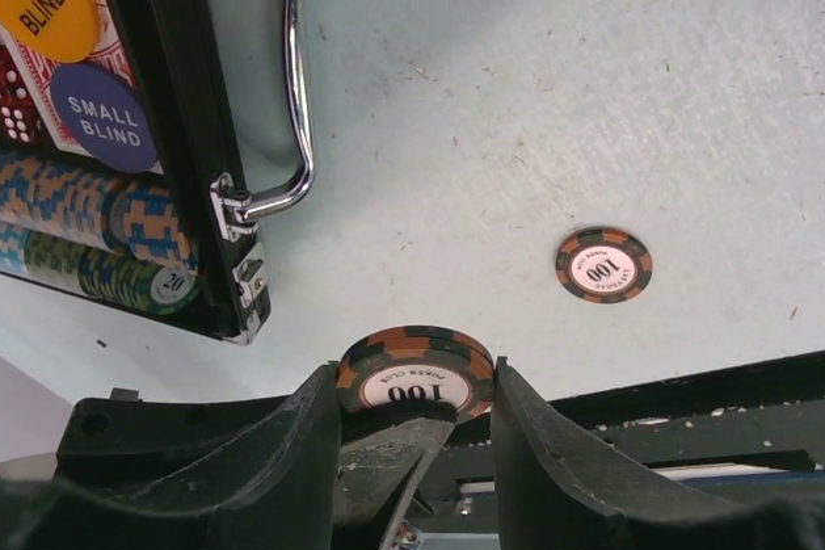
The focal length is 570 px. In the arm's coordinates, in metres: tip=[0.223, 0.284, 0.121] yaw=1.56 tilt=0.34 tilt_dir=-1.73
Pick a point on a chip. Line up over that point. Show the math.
Chip: pixel (605, 263)
Going straight down, the gripper lands at: (416, 379)
Gap right in the image ≈ 0.045 m
Gap up in the image ≈ -0.041 m, ignoring height (the point only appears above the landing spot because of the viewpoint)
Image right, in the arm's axes = (cos(yaw), sin(yaw)) = (cos(1.56), sin(1.56)) = (0.011, 1.000)
Image up, in the arm's axes = (-sin(yaw), cos(yaw)) = (-1.000, 0.011)
Move = gap right × image right + gap up × image up = 0.045 × (0.011, 1.000) + (-0.041) × (-1.000, 0.011) = (0.041, 0.045) m
Target = tip + move = (0.223, 0.284) + (0.041, 0.045) = (0.264, 0.329) m
Length of the move = √(0.041² + 0.045²) = 0.061 m
Lined up already (within 0.02 m)? 0.061 ≥ 0.02, so no
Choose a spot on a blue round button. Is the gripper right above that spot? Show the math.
Blue round button: pixel (96, 101)
Going straight down, the gripper lands at: (416, 379)
Gap right in the image ≈ -0.163 m
Gap up in the image ≈ 0.011 m
Image right, in the arm's axes = (cos(yaw), sin(yaw)) = (cos(1.56), sin(1.56)) = (0.011, 1.000)
Image up, in the arm's axes = (-sin(yaw), cos(yaw)) = (-1.000, 0.011)
Move = gap right × image right + gap up × image up = -0.163 × (0.011, 1.000) + 0.011 × (-1.000, 0.011) = (-0.013, -0.163) m
Target = tip + move = (0.223, 0.284) + (-0.013, -0.163) = (0.210, 0.121) m
Length of the move = √((-0.013)² + (-0.163)²) = 0.164 m
Lined up (within 0.02 m)? 0.164 ≥ 0.02, so no
